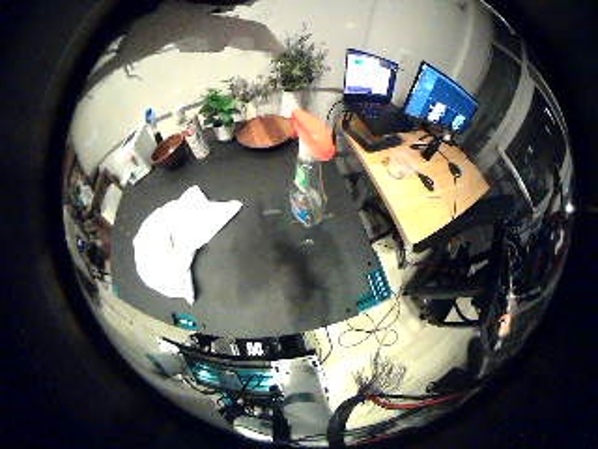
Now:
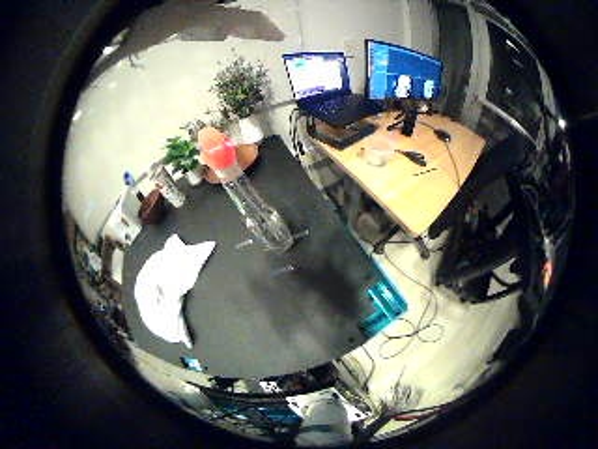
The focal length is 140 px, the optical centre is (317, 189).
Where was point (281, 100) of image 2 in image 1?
[327, 85]
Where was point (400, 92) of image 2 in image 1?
[433, 116]
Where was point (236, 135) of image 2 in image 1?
[276, 105]
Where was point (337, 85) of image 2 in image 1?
[382, 91]
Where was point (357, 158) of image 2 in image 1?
[381, 164]
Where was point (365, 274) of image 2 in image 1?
[368, 260]
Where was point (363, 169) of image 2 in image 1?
[383, 175]
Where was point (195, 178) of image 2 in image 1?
[224, 135]
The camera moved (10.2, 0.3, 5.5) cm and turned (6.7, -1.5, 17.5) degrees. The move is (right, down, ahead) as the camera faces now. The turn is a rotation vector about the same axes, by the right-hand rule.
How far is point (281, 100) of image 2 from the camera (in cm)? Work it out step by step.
Match in image 1: (327, 85)
Lens distortion: too large to triangulate
Estimated depth ≈ 66.5 cm
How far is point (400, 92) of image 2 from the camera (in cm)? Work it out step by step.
Match in image 1: (433, 116)
Lens distortion: too large to triangulate
Estimated depth ≈ 75.7 cm
